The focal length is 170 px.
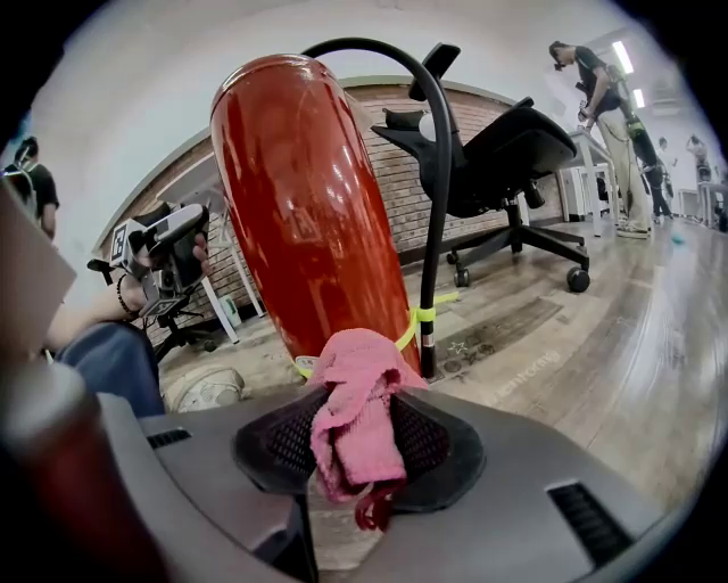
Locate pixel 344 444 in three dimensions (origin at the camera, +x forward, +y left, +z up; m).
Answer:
(0.073, 0.008, -0.075)

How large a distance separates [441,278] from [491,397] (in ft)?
1.932

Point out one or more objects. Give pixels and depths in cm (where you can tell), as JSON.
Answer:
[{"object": "black office chair", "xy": [501, 158]}, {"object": "yellow band", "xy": [415, 318]}, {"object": "black hose", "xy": [435, 227], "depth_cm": 13.8}, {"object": "pink cloth", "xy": [355, 416], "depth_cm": 7.9}]

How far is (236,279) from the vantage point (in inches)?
42.66

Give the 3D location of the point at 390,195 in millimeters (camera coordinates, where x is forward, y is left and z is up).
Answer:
(1056, -206, 699)

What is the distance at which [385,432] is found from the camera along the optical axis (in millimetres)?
79

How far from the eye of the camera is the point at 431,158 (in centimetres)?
59.7

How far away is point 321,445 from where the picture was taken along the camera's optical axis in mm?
72

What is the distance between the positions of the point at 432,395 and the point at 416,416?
1.5 cm

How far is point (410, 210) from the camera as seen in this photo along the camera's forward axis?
1097mm

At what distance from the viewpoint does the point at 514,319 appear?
0.990ft

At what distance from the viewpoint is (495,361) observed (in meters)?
0.234

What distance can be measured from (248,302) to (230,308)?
0.507 feet

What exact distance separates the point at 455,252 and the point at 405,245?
403 millimetres

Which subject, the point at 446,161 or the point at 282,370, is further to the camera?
the point at 282,370

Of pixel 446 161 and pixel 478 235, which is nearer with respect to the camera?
pixel 446 161

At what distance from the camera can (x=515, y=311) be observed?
0.323m

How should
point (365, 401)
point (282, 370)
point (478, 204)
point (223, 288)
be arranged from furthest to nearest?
point (223, 288), point (478, 204), point (282, 370), point (365, 401)
